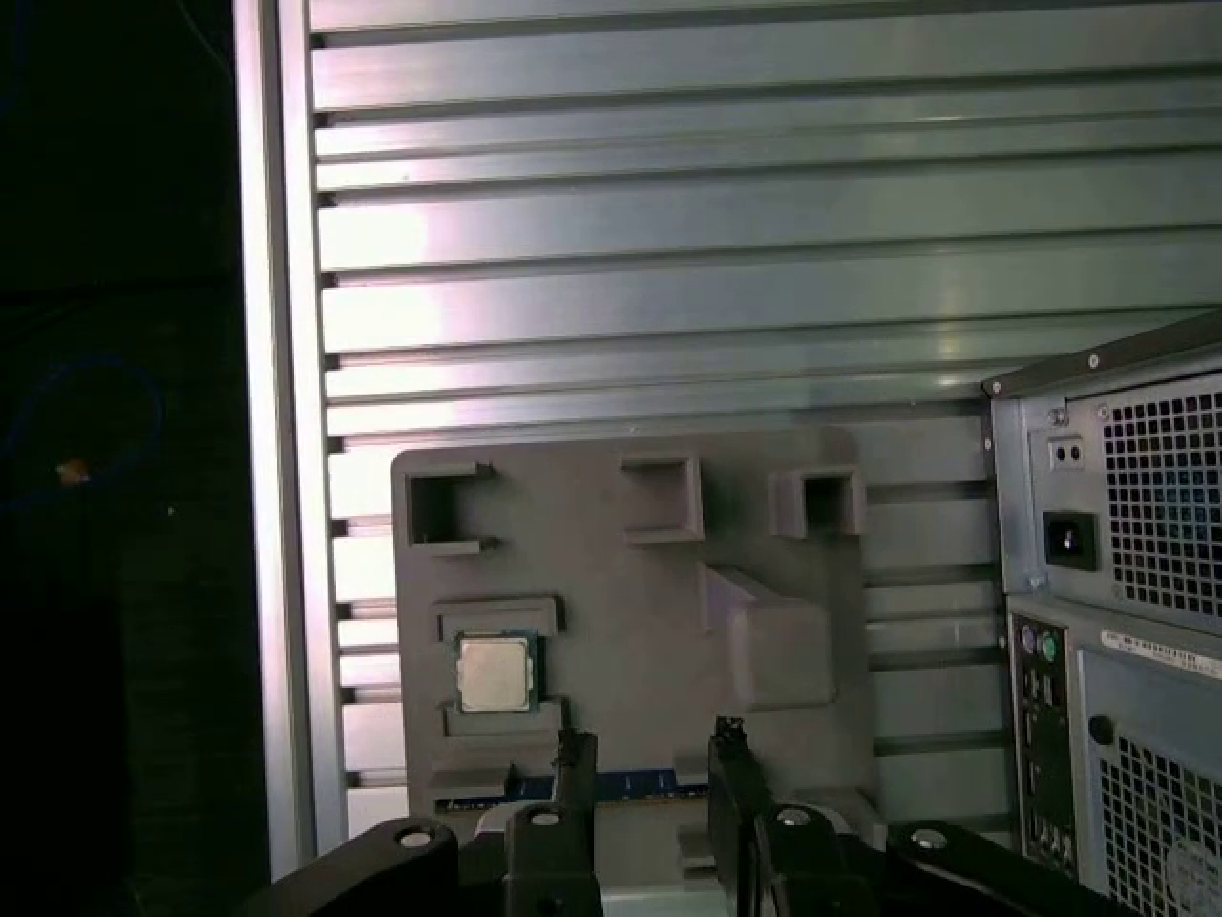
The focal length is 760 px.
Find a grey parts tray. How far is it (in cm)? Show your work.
Location: (663, 583)
Endpoints: (400, 632), (862, 611)
Size in pixels = √((862 - 400)² + (632 - 611)²) = 462 px
Actual size ≈ 21.7 cm
Depth = focal length · actual size / size in pixels = 760 · 21.7 / 462 = 35.7 cm
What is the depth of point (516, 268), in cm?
36.6
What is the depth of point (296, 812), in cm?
35.6
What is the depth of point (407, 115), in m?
0.37
